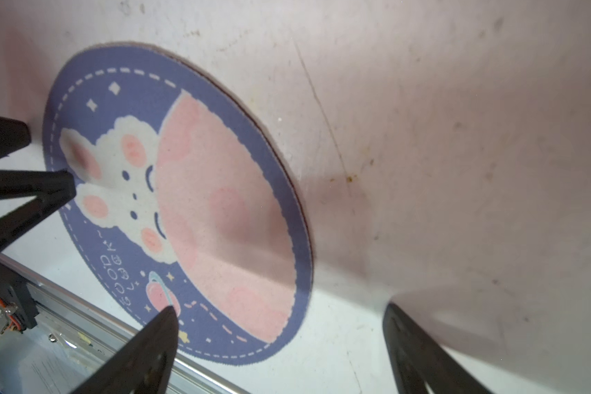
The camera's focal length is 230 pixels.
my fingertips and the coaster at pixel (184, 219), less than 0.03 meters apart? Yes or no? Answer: No.
